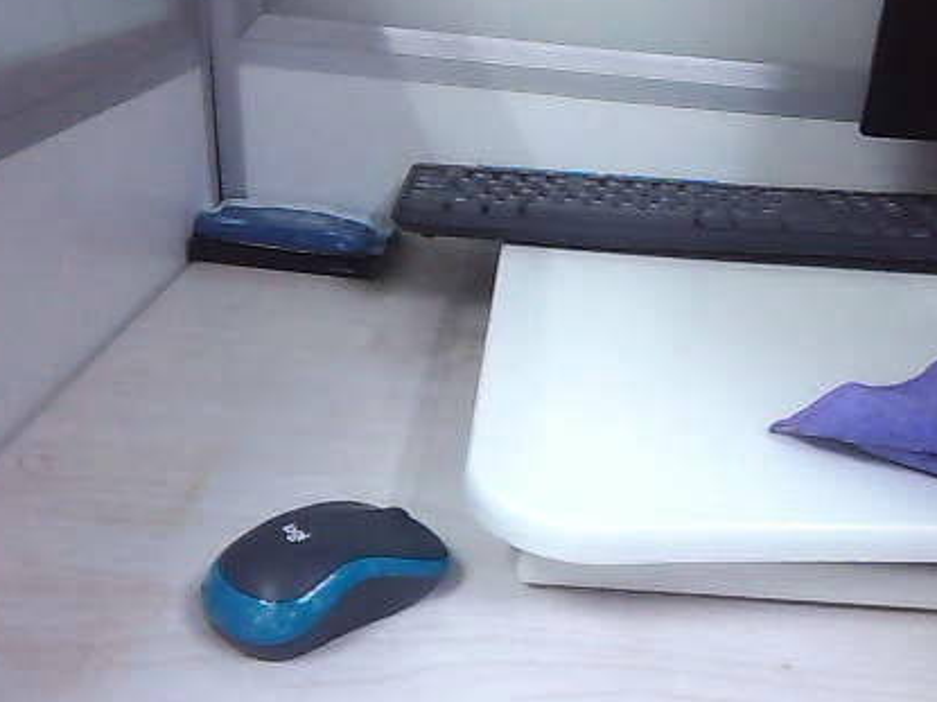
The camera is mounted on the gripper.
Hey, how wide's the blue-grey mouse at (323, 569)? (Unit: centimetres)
about 5.0 cm
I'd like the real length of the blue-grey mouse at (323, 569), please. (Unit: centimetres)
about 8.5 cm
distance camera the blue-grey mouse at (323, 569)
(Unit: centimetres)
about 37.1 cm
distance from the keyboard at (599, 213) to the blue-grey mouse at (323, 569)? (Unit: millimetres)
about 375 mm
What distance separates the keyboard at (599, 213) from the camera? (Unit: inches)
about 26.7 in
